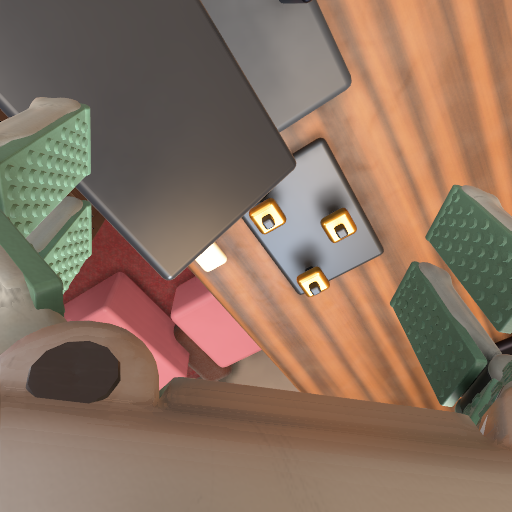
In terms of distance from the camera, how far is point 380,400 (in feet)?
2.27

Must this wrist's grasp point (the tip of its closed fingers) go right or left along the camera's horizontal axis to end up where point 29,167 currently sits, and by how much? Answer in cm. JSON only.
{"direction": "left", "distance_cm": 5.0}

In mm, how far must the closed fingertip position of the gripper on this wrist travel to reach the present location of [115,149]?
143

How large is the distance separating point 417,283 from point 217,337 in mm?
1395

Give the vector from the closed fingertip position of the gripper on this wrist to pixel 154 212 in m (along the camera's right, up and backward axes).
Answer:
(-0.067, 0.016, -0.121)

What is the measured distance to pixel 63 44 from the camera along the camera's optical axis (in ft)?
0.68

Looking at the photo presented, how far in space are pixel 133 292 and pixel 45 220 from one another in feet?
4.85

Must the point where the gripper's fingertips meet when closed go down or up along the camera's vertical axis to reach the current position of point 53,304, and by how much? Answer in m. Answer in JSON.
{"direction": "down", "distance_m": 0.018}

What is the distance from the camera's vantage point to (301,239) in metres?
0.49

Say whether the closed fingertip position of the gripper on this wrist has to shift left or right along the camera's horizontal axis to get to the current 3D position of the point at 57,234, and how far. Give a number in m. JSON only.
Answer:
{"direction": "left", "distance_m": 0.057}

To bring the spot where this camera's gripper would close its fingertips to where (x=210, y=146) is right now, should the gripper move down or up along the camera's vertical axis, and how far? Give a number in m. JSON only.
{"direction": "up", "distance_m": 0.060}

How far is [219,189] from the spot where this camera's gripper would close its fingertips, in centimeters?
14.4

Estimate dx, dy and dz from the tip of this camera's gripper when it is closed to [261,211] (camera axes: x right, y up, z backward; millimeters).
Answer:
(3, 37, -299)

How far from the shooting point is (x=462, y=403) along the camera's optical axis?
4.33 inches

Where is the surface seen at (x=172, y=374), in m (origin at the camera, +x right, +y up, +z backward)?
(-0.324, -0.460, -1.523)

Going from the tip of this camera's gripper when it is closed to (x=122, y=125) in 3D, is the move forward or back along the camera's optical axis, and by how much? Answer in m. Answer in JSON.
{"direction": "forward", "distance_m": 0.101}

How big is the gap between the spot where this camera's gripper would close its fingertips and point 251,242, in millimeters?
378

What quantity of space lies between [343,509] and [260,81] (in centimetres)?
39.7

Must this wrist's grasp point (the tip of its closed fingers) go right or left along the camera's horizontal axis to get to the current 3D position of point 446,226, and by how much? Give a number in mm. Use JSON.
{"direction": "right", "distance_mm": 57}

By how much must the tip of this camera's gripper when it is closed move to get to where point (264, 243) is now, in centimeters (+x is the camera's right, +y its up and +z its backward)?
(0.8, 0.4, -36.2)
